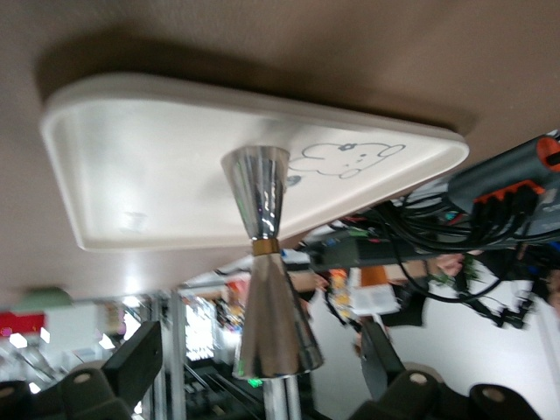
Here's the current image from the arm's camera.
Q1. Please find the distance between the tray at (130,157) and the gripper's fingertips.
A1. Approximately 114 mm.

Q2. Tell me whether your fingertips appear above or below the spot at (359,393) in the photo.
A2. Above.

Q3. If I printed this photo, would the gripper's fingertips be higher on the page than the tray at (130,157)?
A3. No.

